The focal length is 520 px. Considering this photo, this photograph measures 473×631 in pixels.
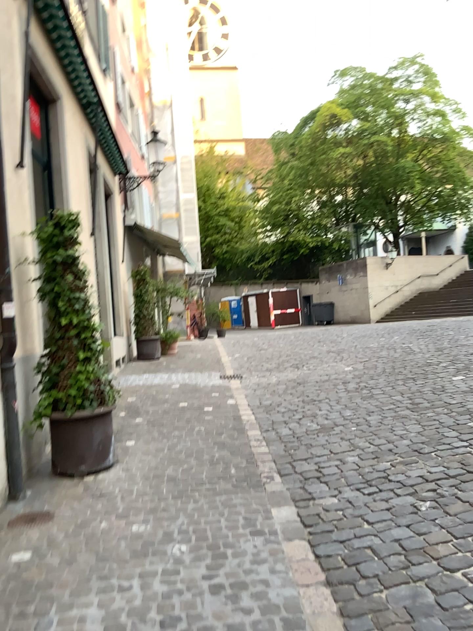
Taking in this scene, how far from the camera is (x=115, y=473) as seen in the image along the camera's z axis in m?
4.16

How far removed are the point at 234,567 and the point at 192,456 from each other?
1835 mm

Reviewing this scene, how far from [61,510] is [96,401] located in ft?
3.32

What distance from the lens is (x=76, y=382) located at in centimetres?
425

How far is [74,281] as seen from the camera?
4398 millimetres

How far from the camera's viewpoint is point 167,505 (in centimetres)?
351

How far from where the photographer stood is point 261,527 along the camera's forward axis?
312 centimetres

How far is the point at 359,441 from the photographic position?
15.1 ft

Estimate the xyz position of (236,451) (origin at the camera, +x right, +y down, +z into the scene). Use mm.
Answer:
(-8, 1206, 4598)

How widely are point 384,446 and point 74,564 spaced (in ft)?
8.76

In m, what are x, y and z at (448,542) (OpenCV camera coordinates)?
(1.11, 1.20, 2.75)

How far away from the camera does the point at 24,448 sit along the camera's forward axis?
4.34 meters

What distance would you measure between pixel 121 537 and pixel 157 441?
6.11ft

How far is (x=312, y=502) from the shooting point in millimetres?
3439

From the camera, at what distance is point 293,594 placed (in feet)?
8.04

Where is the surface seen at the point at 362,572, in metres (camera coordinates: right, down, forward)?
(0.62, 1.27, 2.59)

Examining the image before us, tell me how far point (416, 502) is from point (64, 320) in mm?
2974
